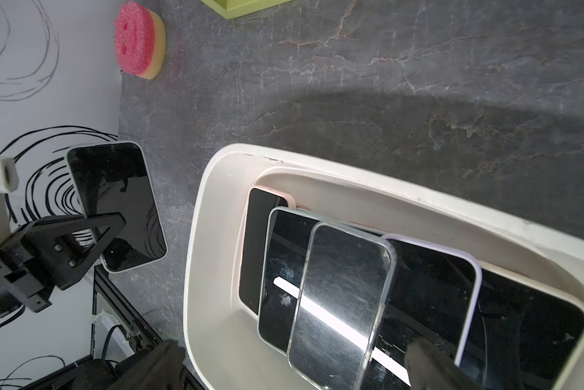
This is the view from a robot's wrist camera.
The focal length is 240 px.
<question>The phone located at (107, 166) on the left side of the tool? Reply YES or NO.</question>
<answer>YES</answer>
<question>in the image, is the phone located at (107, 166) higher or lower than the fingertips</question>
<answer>higher</answer>
